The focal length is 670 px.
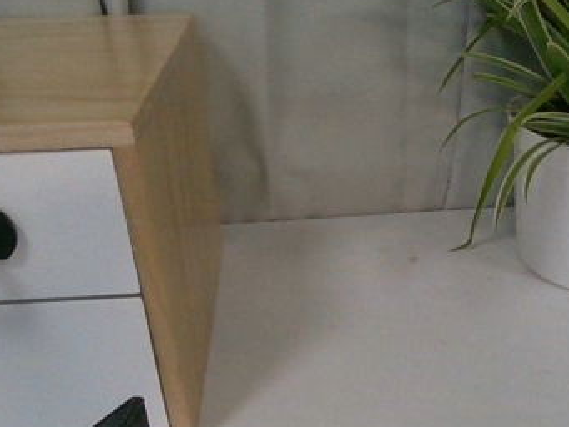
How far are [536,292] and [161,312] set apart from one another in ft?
1.076

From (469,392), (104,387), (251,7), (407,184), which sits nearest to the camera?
(104,387)

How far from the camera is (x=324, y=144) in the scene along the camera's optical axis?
0.635 meters

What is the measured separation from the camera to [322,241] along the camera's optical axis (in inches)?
24.95

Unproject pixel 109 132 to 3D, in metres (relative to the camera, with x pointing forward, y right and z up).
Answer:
(0.315, -0.079, 0.036)

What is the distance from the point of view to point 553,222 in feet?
1.704

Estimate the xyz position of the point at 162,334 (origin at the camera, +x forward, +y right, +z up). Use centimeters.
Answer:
(36.3, -6.5, -6.6)

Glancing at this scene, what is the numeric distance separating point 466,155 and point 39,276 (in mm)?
430

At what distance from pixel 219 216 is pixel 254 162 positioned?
65mm

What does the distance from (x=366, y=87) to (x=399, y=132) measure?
0.055 m

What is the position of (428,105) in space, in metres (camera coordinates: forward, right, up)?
(0.616, 0.134, 0.100)

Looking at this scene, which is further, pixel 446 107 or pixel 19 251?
pixel 446 107

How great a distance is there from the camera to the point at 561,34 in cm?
49.1

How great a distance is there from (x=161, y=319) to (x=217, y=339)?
0.159 metres

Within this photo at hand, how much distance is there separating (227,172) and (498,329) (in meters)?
0.292

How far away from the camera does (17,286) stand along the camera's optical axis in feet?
1.146

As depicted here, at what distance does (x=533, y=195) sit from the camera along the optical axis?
0.531m

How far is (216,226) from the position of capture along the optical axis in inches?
23.30

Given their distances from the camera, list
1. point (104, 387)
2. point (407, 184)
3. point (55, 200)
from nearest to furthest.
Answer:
point (55, 200) < point (104, 387) < point (407, 184)

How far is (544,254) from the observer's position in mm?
541

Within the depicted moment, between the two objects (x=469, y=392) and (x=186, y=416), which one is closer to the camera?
(x=186, y=416)

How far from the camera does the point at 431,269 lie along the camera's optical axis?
576 mm

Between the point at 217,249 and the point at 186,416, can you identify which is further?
the point at 217,249
